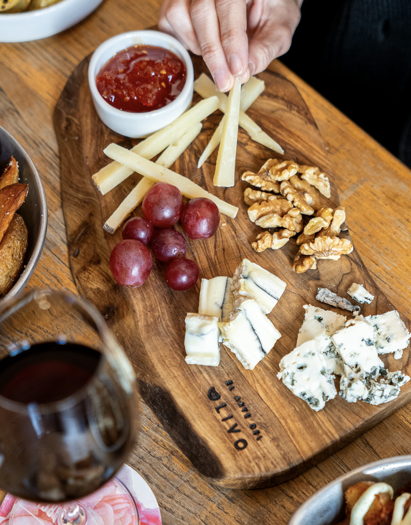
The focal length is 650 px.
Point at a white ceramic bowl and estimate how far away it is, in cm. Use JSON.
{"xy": [149, 117], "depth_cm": 43.2}
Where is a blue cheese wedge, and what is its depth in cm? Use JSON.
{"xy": [307, 375], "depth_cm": 37.9}
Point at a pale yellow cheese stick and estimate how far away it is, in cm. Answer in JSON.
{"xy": [166, 176], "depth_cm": 43.2}
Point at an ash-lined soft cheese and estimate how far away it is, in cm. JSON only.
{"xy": [249, 333], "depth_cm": 38.3}
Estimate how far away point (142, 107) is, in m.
0.442
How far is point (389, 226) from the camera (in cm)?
44.2
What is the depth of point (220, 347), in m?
0.394
